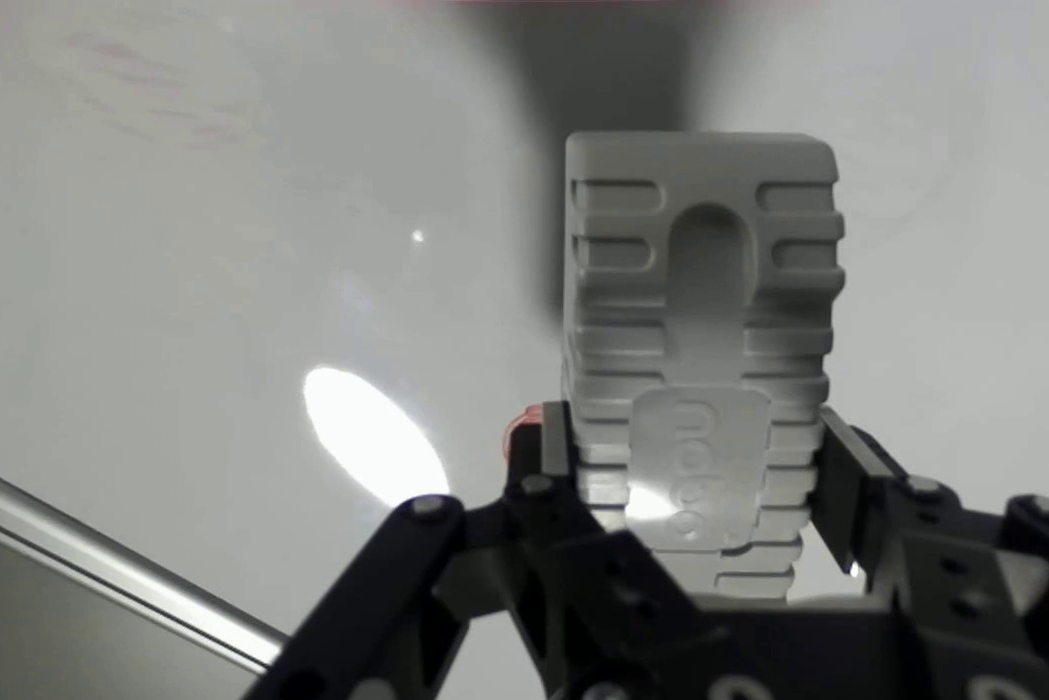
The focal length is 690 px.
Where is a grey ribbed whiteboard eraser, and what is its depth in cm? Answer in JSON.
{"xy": [703, 272], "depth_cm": 14.1}
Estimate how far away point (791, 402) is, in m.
0.148
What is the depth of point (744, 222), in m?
0.137
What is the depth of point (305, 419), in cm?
26.6
